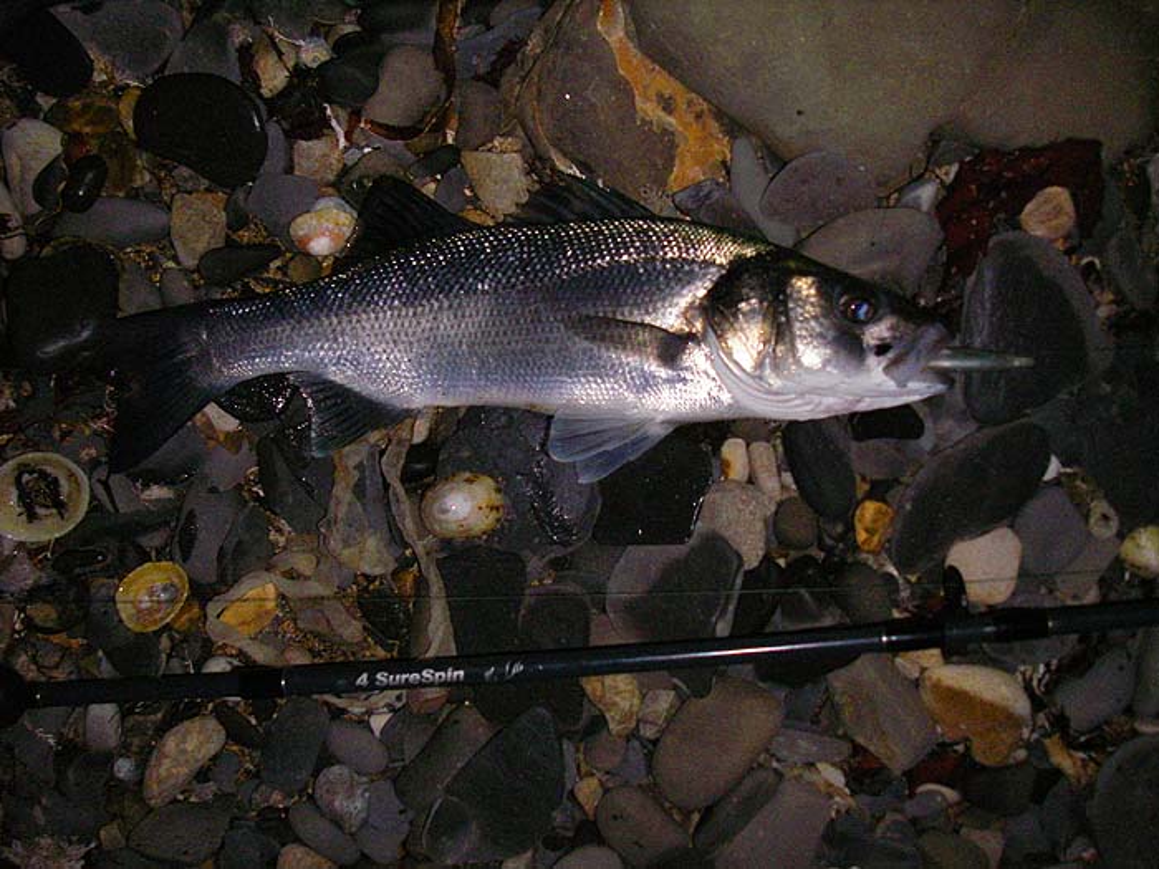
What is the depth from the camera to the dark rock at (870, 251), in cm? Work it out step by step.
Edge pixels: (803, 240), (924, 285)
Real span across the line of sight ≈ 7.4 cm
Span in the image = √((924 − 803)² + (285 − 240)²) = 129 px
Focal length ≈ 1270 px
Depth = focal length × real span ÷ span in the image = 1270 × 7.4 ÷ 129 = 72.9 cm
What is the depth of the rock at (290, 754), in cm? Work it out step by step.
Edge pixels: (313, 699), (273, 788)
Real span across the line of sight ≈ 5.1 cm
Span in the image = √((313 − 273)² + (788 − 699)²) = 98 px
Depth = focal length × real span ÷ span in the image = 1270 × 5.1 ÷ 98 = 66.1 cm
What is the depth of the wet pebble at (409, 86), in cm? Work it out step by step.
Edge pixels: (404, 45), (404, 127)
Real span across the line of sight ≈ 4.9 cm
Span in the image = 127 − 45 = 82 px
Depth = focal length × real span ÷ span in the image = 1270 × 4.9 ÷ 82 = 75.9 cm
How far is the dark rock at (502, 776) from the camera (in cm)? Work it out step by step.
Edge pixels: (555, 720), (432, 859)
Real span across the line of sight ≈ 9.7 cm
Span in the image = √((555 − 432)² + (859 − 720)²) = 186 px
Depth = focal length × real span ÷ span in the image = 1270 × 9.7 ÷ 186 = 66.2 cm
